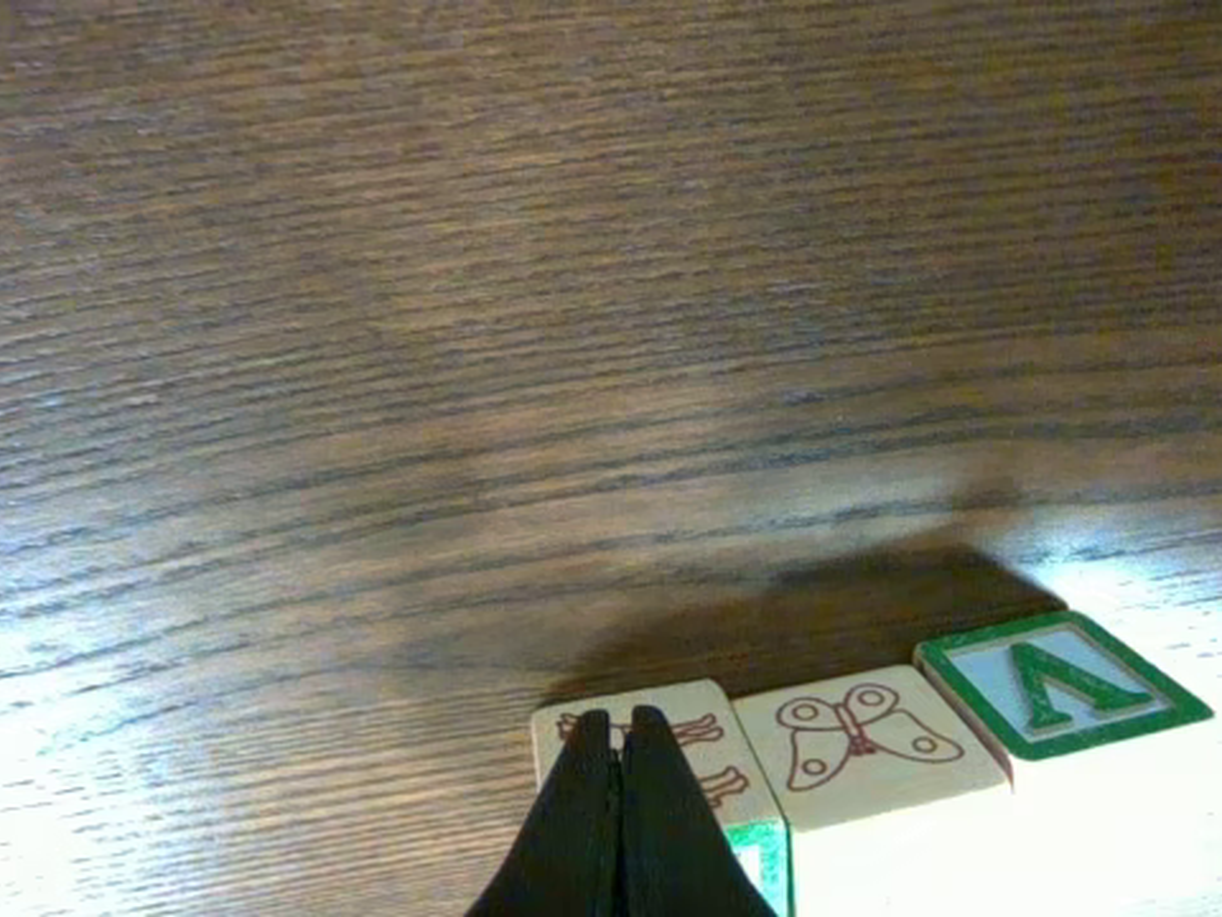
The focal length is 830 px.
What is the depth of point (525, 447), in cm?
11.3
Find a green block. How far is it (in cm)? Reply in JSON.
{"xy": [1065, 691], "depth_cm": 11.8}
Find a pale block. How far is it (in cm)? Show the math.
Location: (884, 773)
Opposite edges: (787, 817), (1002, 772)
Span in pixels = √((1002 − 787)² + (817 − 772)²) = 220 px
Real span ≈ 3.0 cm
Depth = focal length × real span ÷ span in pixels = 830 × 3.0 ÷ 220 = 11.3 cm
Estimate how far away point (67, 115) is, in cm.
9.1
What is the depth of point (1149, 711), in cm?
11.3
